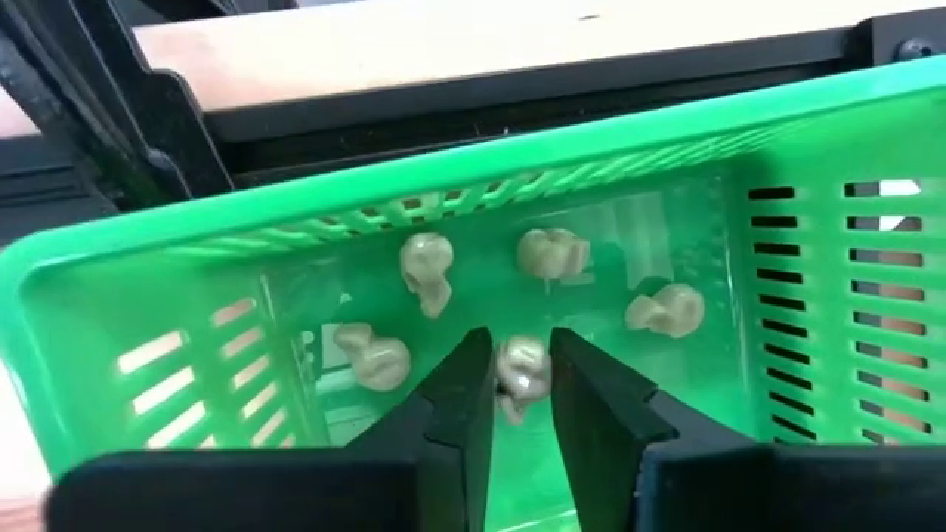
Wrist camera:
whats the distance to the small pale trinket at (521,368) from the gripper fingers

approx. 0.007 m

